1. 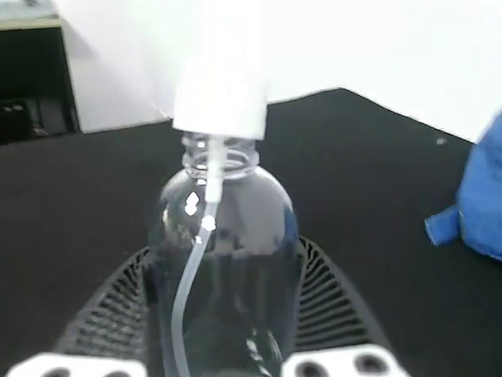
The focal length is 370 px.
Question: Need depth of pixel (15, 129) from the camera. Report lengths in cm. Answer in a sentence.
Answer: I'd estimate 139 centimetres.

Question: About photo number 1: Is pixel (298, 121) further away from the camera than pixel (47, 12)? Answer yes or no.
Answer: no

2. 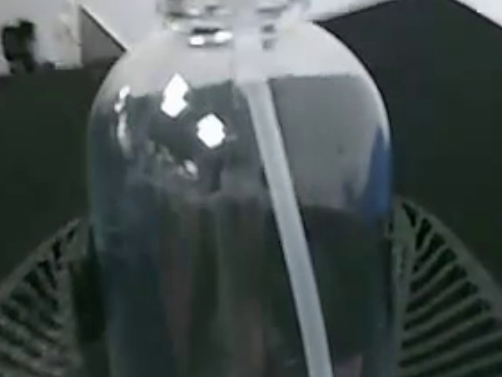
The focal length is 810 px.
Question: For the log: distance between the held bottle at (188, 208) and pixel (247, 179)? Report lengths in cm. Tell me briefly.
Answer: Roughly 1 centimetre.

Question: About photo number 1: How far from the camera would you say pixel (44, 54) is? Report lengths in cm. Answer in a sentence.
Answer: Its depth is about 141 centimetres.

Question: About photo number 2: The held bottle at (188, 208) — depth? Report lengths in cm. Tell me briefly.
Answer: Close to 11 centimetres.

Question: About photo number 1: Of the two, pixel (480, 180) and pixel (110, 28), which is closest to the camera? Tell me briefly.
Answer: pixel (480, 180)

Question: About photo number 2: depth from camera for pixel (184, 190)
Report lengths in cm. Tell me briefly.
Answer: Roughly 11 centimetres.

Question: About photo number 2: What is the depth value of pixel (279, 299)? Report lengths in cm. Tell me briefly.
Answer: 11 centimetres or so.

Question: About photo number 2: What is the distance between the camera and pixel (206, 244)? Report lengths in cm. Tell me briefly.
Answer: Somewhere near 11 centimetres.

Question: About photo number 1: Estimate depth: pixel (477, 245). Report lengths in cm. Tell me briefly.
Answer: Close to 24 centimetres.

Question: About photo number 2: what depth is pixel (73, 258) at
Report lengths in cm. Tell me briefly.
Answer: 11 centimetres, roughly.

